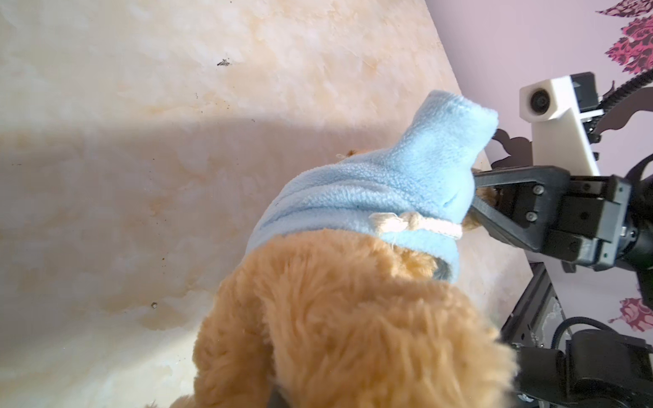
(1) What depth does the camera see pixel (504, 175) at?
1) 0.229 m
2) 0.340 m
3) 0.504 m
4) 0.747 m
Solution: 1
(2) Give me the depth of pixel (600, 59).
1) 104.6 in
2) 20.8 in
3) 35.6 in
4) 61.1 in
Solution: 2
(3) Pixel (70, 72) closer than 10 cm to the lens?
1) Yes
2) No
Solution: 2
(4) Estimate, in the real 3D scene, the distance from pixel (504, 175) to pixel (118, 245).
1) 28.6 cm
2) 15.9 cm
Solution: 1
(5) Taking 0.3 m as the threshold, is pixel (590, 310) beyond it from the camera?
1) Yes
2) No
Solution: 1
